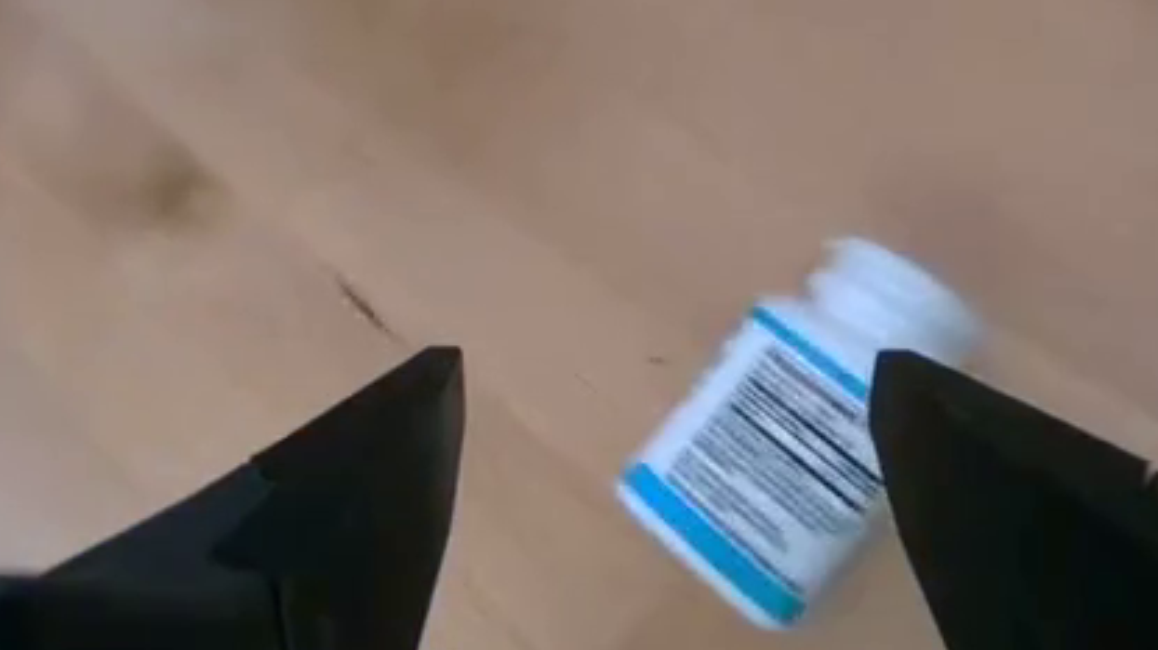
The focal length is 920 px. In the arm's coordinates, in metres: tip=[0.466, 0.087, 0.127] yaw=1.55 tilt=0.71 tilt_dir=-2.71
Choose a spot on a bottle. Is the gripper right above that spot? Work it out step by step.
Bottle: at (749, 484)
Where the gripper would land: (803, 429)
Gap right in the picture ≈ -0.013 m
Gap up in the picture ≈ -0.012 m
Picture right, in the arm's axes = (cos(yaw), sin(yaw)) = (cos(1.55), sin(1.55)) = (0.021, 1.000)
Picture up, in the arm's axes = (-sin(yaw), cos(yaw)) = (-1.000, 0.021)
Move = gap right · picture right + gap up · picture up = -0.013 · (0.021, 1.000) + (-0.012) · (-1.000, 0.021) = (0.012, -0.013) m
Goal = tip + move = (0.466, 0.087) + (0.012, -0.013) = (0.478, 0.074) m
Length of the move = √(0.012² + (-0.013)²) = 0.018 m
Lined up (within 0.02 m)? 0.018 < 0.02, so yes
